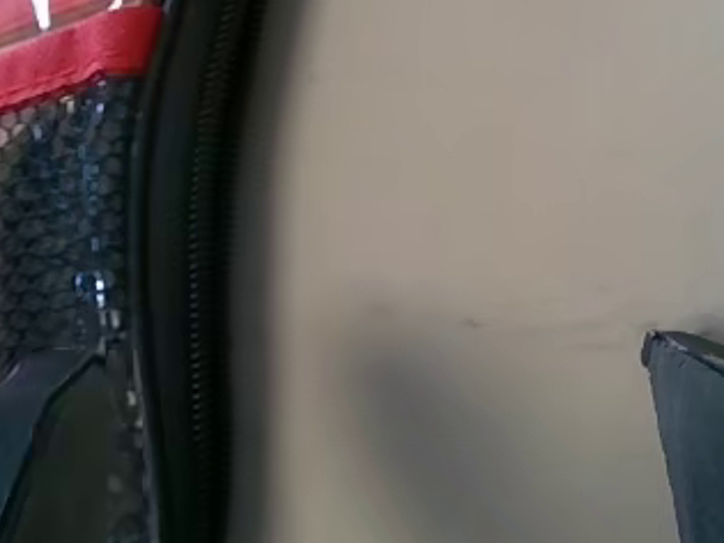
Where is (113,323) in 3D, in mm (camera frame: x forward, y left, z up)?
(156, 43, -9)

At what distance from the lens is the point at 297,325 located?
6.47 inches

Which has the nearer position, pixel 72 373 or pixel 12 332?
pixel 72 373

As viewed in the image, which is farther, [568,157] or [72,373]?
[568,157]

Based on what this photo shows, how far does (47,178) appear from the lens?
16.7 centimetres

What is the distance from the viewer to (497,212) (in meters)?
0.154

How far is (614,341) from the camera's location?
142 millimetres

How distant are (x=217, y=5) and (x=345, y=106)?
3.0 cm

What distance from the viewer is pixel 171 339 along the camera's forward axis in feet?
0.515

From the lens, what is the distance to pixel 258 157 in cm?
17.4

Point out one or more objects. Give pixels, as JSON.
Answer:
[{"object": "black mesh pocket", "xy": [58, 233]}]

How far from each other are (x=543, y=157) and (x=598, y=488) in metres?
0.054

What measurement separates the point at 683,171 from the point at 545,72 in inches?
1.14

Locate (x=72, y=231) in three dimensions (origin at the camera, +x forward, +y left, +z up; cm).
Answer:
(16.2, 5.3, 0.7)

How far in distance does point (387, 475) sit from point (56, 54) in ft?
0.327

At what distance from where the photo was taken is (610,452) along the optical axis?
139 millimetres

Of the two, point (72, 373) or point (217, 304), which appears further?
point (217, 304)

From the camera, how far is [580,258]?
5.79 inches
